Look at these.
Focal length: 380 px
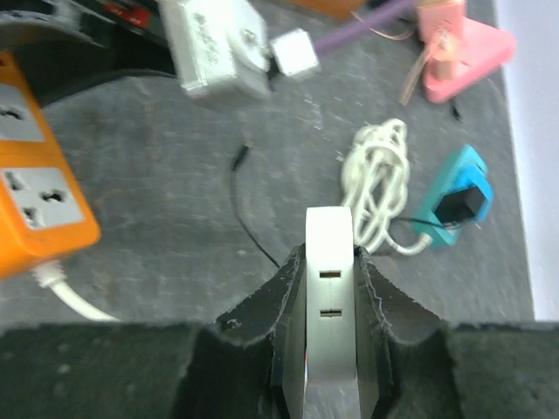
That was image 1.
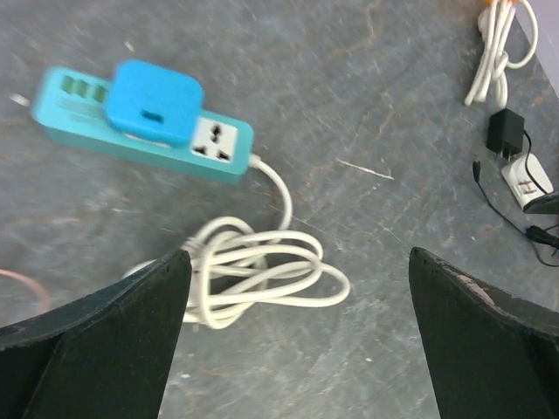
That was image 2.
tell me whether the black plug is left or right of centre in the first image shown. Right.
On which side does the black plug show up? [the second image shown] Right.
